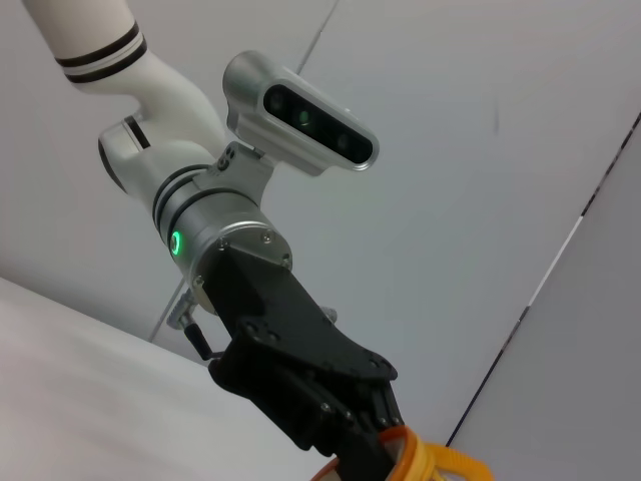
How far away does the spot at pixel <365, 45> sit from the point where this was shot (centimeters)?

It's 73.1cm away.

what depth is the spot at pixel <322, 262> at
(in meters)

0.786m, roughly.

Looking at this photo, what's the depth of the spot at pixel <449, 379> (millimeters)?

Around 860mm.

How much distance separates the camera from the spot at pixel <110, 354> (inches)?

Around 27.6in.

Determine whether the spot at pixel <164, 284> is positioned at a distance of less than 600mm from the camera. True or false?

False

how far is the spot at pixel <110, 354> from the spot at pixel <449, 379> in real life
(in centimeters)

Estimated: 45.4cm.

